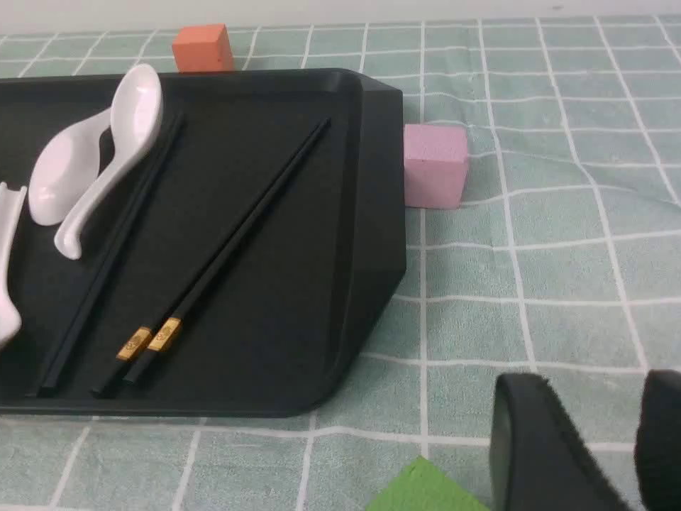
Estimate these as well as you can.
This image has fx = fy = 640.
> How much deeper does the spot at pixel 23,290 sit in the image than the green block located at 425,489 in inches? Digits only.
5
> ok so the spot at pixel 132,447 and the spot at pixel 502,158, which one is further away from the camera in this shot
spot at pixel 502,158
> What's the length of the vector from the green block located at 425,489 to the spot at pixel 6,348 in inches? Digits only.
9
